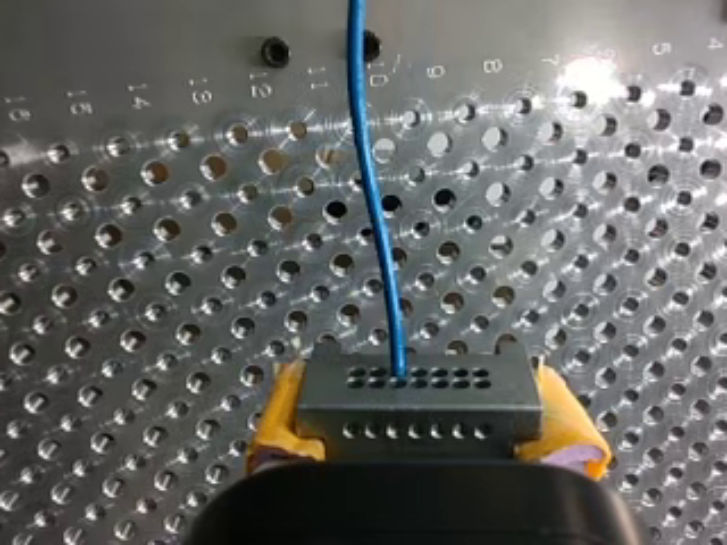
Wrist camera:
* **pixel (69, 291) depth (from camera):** 0.26 meters
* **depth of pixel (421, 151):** 0.24 meters
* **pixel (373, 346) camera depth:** 0.27 meters
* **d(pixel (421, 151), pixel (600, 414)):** 0.13 meters
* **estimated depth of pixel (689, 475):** 0.29 meters
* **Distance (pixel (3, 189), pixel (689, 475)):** 0.29 meters
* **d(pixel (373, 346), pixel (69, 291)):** 0.11 meters
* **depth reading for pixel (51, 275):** 0.25 meters
